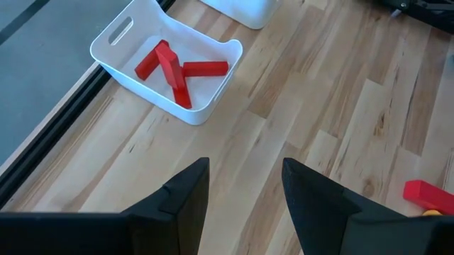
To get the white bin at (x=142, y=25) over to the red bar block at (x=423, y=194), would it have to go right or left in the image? right
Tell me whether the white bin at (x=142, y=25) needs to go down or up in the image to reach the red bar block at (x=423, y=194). down
